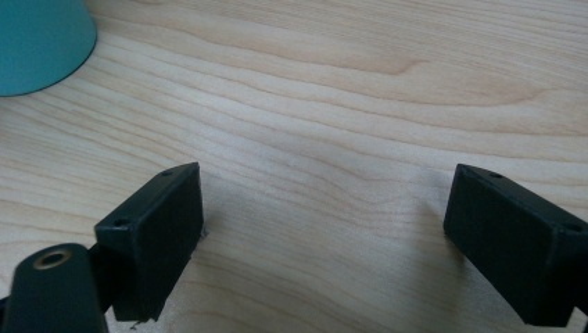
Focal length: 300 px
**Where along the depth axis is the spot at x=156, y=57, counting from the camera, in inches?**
5.5 inches

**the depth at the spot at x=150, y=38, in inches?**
5.7 inches

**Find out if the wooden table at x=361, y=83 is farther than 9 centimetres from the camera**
yes

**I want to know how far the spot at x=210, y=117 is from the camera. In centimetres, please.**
12.2 centimetres

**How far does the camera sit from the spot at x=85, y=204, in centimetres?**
10.5 centimetres

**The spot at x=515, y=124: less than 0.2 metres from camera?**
yes

